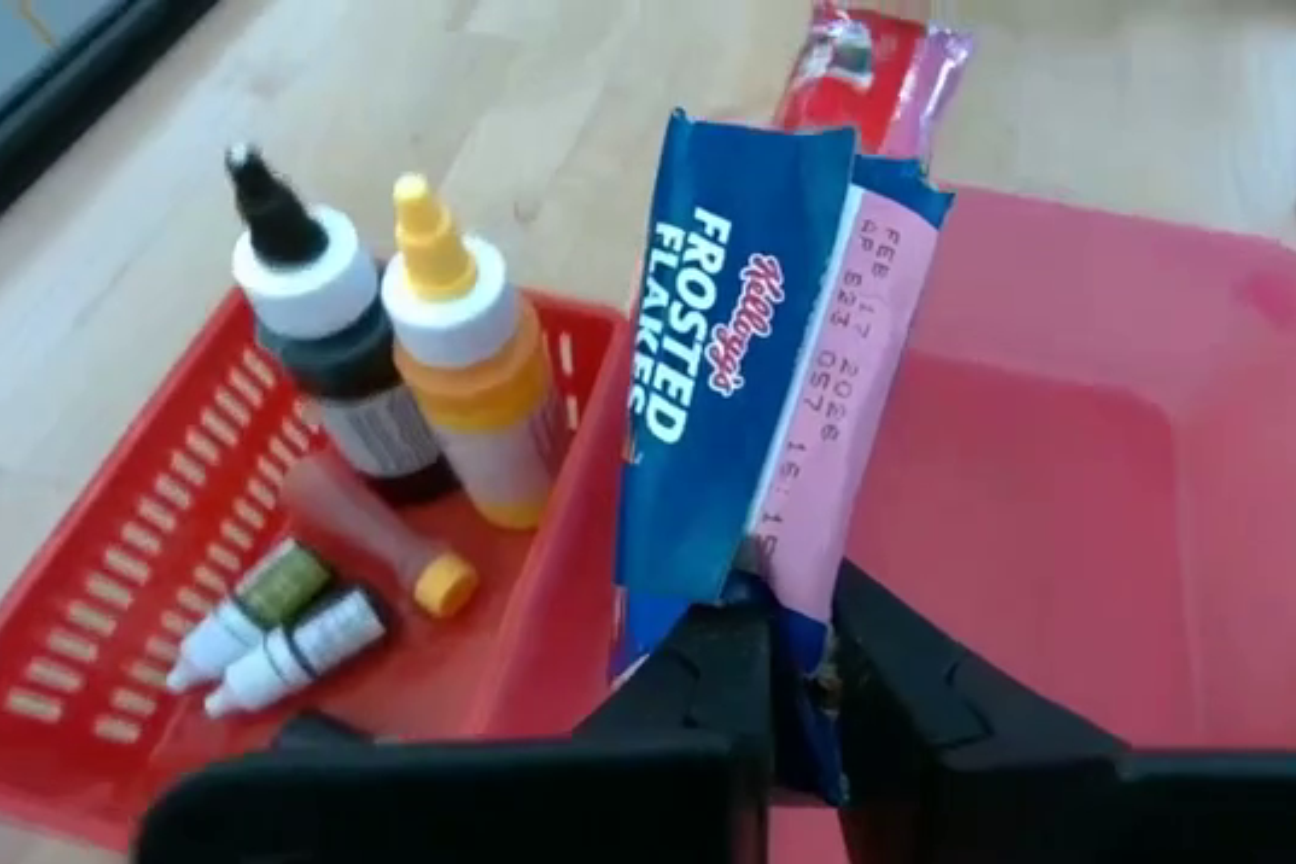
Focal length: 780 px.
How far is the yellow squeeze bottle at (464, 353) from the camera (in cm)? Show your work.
Real size: about 3.2 cm
Endpoints: (409, 385), (533, 315)
Size in pixels = sqrt((533 - 409)^2 + (385 - 315)^2) = 142 px
Depth = focal length * real size / size in pixels = 780 * 3.2 / 142 = 17.6 cm
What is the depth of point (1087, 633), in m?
0.23
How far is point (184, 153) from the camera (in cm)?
32.8
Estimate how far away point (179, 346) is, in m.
0.28
